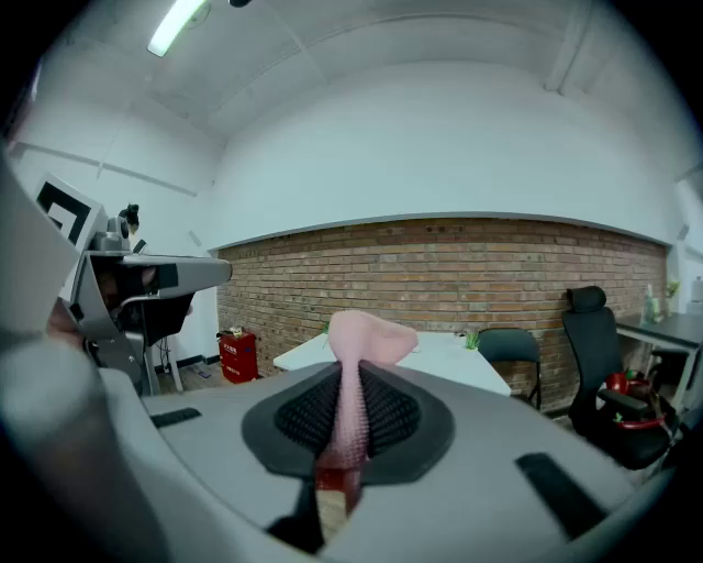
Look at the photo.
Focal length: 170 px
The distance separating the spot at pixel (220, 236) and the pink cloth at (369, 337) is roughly 201.1 centimetres.
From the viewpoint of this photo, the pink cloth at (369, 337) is 13.0 centimetres away.
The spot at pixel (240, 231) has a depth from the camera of 134.4 centimetres.
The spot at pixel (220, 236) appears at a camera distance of 147.8 centimetres.
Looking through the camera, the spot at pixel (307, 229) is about 113.1 centimetres away.
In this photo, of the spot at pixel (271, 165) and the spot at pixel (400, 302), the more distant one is the spot at pixel (271, 165).
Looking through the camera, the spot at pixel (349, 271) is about 111.7 centimetres away.
